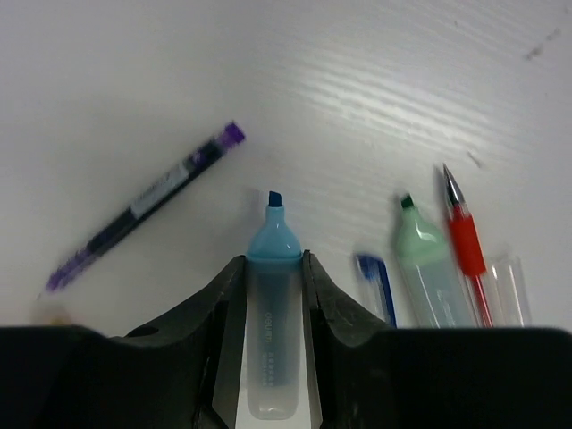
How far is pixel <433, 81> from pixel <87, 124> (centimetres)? 14.9
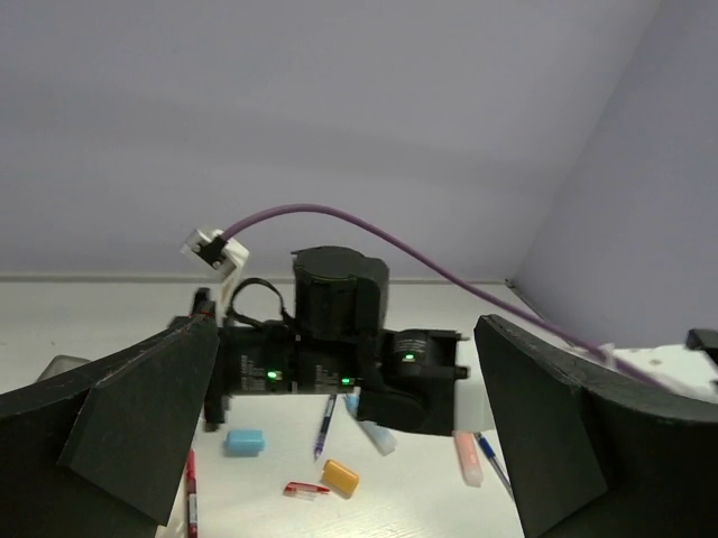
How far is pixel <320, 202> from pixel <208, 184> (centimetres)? 19.8
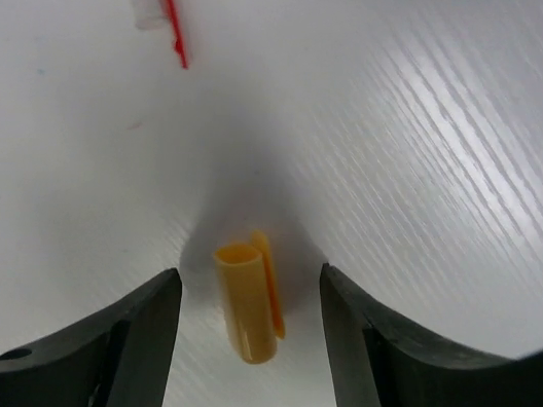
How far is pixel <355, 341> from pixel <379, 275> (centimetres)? 6.1
